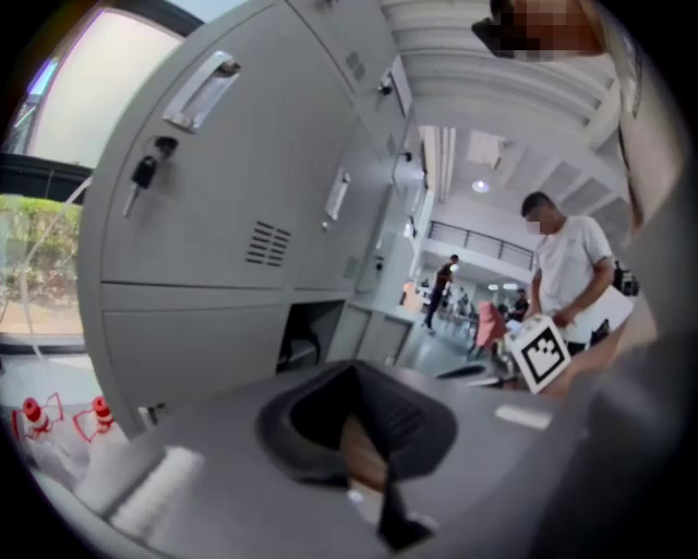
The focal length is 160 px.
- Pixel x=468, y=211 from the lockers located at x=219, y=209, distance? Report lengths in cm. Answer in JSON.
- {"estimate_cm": 683}
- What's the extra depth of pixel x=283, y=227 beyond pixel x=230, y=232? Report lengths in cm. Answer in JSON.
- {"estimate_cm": 7}
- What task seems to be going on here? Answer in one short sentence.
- A man in a white T-shirt seems to be handling a device with a black-and-white square marker on it, near some lockers.
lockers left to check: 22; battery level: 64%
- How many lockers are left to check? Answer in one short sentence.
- There are 22 lockers left to check.
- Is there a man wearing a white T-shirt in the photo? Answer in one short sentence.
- Yes, a man in a white T-shirt is standing on the right.
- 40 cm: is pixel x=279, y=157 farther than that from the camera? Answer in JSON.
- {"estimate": false}
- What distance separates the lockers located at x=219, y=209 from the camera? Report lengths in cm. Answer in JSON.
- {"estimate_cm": 15}
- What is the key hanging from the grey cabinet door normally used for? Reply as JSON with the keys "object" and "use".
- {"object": "key", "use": "locking and unlocking the cabinet door"}
